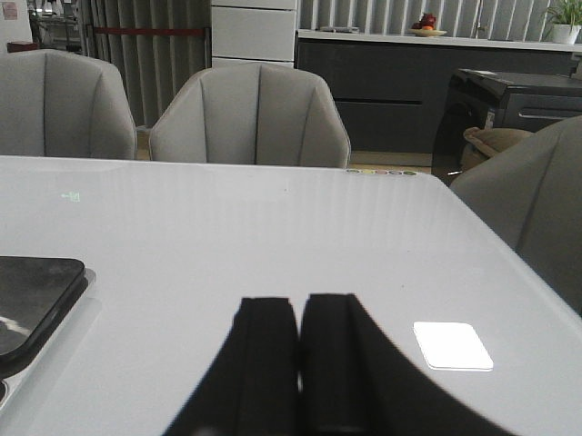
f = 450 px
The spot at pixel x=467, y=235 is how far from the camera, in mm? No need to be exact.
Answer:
634
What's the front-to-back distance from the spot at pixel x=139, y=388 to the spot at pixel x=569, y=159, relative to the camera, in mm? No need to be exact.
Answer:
396
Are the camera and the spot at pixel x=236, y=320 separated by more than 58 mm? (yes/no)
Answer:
yes
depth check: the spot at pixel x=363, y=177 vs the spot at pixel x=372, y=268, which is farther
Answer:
spot at pixel x=363, y=177
